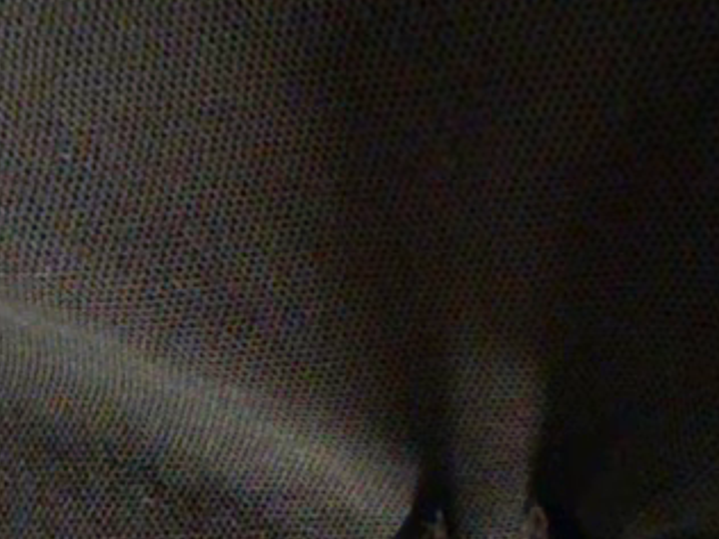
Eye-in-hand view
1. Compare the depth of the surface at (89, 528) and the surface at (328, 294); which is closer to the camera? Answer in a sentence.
The surface at (328, 294) is the nearer one.
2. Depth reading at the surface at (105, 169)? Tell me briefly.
Roughly 3.5 inches.
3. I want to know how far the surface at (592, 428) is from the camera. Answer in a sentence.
The surface at (592, 428) sits about 3.3 inches away.
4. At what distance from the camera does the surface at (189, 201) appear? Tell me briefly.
3.4 inches or so.
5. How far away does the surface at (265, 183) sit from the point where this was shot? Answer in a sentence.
The depth is 3.3 inches.
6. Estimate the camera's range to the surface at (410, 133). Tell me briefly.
3.0 inches, roughly.
